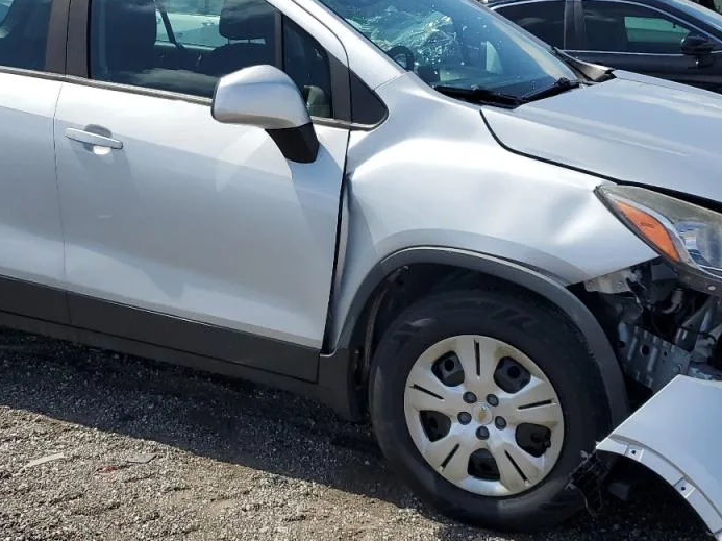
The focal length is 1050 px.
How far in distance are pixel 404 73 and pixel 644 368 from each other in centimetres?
120

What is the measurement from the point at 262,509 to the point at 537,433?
0.99 m

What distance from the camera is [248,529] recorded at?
134 inches

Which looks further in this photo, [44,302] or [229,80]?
[44,302]

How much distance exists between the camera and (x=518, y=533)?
3.32 metres

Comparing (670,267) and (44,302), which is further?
(44,302)

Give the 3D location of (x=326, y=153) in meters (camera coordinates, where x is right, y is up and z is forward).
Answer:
(-0.11, 0.38, 3.37)

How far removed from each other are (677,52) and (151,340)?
7.16 meters

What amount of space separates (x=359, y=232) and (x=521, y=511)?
0.99m

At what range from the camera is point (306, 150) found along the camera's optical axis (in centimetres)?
336

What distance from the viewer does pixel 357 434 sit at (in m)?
4.14

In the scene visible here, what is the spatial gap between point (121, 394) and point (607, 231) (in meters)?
2.37

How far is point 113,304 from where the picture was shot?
387 cm

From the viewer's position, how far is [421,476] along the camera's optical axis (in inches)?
133

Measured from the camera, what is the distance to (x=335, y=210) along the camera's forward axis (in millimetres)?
3343

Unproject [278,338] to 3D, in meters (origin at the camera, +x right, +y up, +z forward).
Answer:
(-0.28, -0.23, 3.54)

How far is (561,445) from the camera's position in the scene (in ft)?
10.2

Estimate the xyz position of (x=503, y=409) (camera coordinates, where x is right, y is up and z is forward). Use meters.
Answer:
(0.43, -0.42, 3.17)

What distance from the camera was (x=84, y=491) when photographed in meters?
3.64

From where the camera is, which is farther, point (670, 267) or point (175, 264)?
point (175, 264)

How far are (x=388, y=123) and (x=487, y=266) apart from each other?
588 mm
